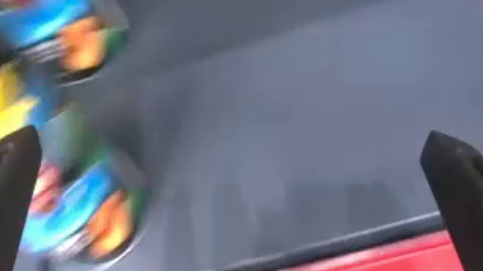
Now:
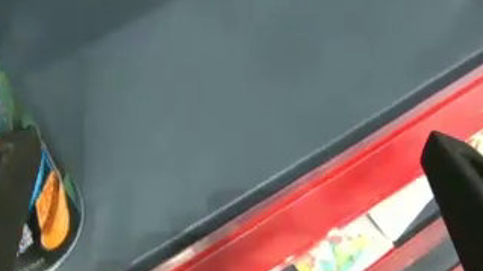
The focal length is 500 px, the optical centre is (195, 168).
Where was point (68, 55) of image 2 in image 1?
[180, 67]
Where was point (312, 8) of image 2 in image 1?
[431, 66]
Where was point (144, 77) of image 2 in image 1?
[237, 106]
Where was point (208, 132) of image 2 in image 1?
[274, 177]
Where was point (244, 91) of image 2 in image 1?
[323, 144]
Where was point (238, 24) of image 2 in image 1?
[345, 69]
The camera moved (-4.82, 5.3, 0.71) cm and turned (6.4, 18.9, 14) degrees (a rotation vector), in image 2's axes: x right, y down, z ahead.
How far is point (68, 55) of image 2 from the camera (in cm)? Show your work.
Same point in image 1: (180, 67)
Lens distortion: small
Without the rotation = (180, 67) rotated by (-6.4, -18.9, -14) degrees = (-9, 147)
Disparity in y = 147 - 55 = 92 px
Pixels from centre = 147 - 168 = -21 px
Depth = (focal length · move down - pixels from centre · move ahead) / disparity = (500 · 5.3 - (-21) · 0.71) / 92 = (2650 - (-14.91)) / 92 = 2664.91 / 92 = 29.0 cm
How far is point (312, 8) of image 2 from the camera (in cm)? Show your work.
Same point in image 1: (431, 66)
Lens distortion: small
Without the rotation = (431, 66) rotated by (-6.4, -18.9, -14) degrees = (228, 100)
Disparity in y = 100 - 8 = 92 px
Pixels from centre = 100 - 168 = -68 px
Depth = (focal length · move down - pixels from centre · move ahead) / disparity = (500 · 5.3 - (-68) · 0.71) / 92 = (2650 - (-48.28)) / 92 = 2698.28 / 92 = 29.3 cm
